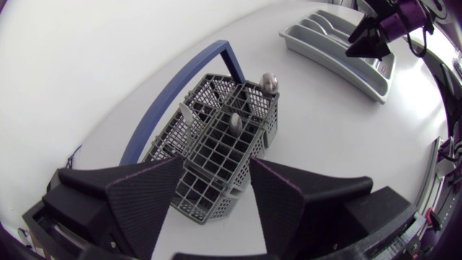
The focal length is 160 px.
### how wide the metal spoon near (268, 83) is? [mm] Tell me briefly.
28 millimeters, roughly.

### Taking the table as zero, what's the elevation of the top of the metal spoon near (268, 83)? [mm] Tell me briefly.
Its top is 149 millimeters up.

